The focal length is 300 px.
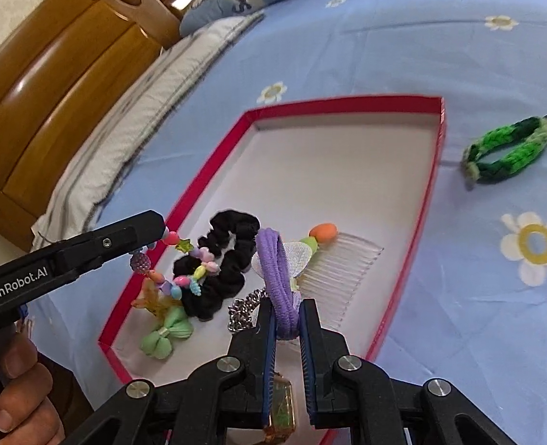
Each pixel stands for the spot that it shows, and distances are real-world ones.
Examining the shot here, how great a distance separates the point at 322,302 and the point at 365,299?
0.026 metres

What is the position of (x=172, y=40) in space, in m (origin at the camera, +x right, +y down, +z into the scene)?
(-0.373, -0.663, 0.889)

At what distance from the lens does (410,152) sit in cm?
19.8

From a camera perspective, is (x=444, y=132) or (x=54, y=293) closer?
(x=444, y=132)

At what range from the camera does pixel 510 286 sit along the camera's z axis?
11.5 centimetres

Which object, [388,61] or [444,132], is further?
[388,61]

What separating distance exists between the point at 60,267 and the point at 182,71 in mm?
603

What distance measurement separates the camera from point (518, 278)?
0.373ft

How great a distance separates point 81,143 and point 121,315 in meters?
0.757

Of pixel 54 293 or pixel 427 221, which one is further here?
pixel 54 293

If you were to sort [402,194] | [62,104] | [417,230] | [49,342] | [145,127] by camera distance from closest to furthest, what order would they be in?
1. [417,230]
2. [402,194]
3. [49,342]
4. [145,127]
5. [62,104]

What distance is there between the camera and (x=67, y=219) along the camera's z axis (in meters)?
0.464

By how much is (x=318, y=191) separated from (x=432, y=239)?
3.81 inches

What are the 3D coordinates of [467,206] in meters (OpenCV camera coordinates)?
(0.118, -0.010, 0.153)

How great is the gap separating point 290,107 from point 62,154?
0.792 metres

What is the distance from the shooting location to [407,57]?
0.261 m

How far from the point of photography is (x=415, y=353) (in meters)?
0.126

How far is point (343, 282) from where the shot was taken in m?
0.171

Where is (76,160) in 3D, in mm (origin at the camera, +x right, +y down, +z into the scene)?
(-522, -166, 645)

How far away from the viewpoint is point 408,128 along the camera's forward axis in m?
0.210

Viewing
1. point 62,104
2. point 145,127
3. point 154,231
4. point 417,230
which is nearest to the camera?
point 417,230

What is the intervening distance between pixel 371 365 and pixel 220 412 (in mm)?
44

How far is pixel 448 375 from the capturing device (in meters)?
0.110
